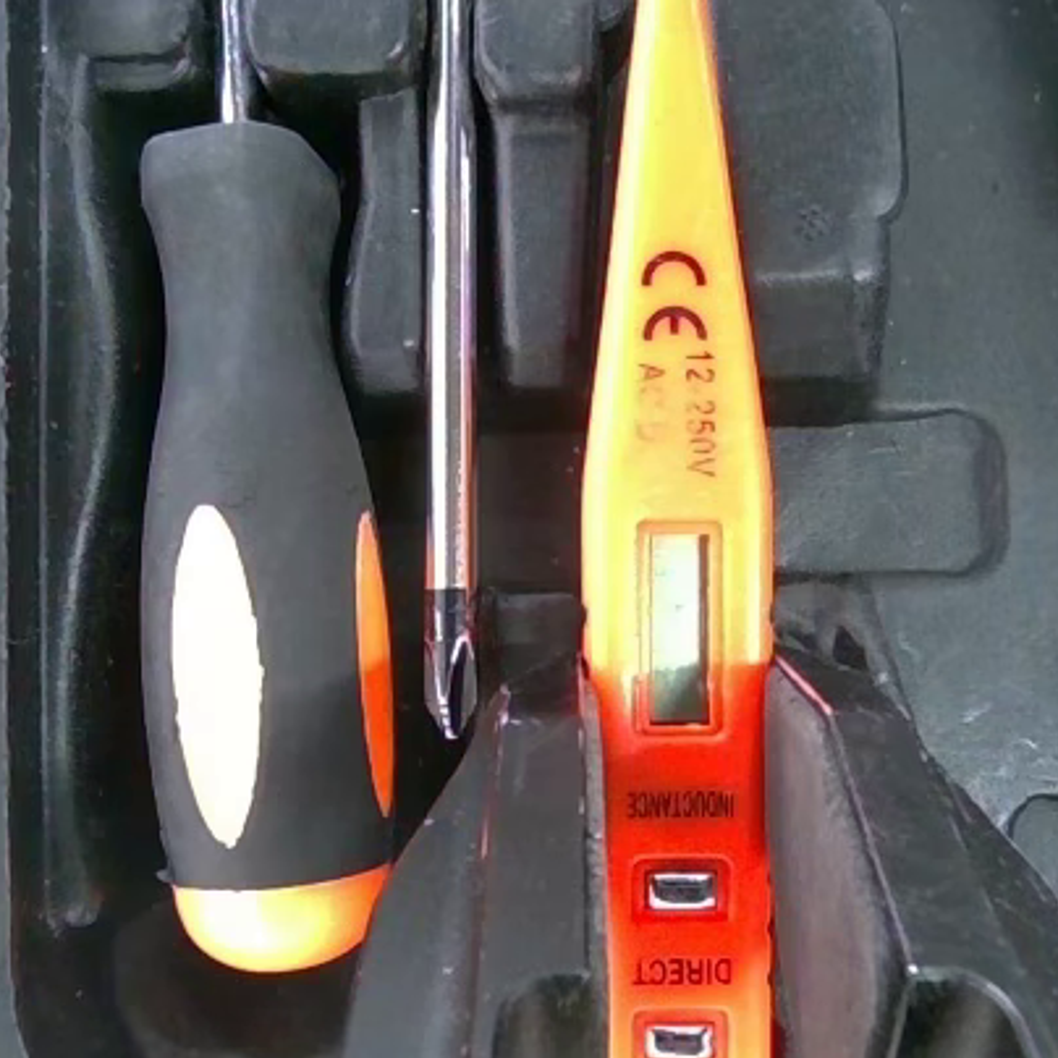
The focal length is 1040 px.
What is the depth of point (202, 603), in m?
0.096
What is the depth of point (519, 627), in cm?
10.8
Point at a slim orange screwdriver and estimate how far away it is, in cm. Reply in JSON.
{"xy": [671, 658], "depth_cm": 9.3}
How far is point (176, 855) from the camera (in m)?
0.097
